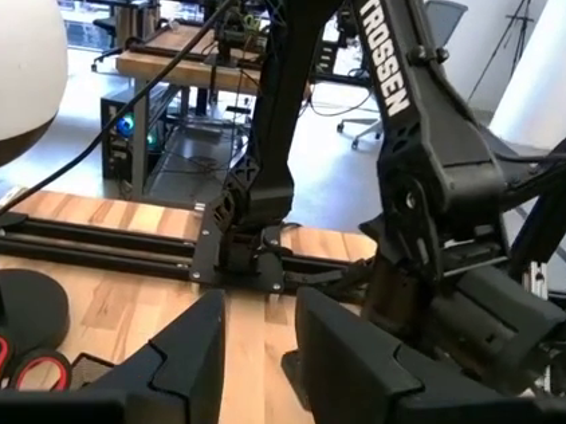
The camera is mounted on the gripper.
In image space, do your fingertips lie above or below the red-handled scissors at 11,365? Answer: above
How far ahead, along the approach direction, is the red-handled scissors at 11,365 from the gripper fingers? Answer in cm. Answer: 26.7
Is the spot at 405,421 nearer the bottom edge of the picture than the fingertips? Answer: yes
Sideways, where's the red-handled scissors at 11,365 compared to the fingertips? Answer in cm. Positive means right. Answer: -22.6
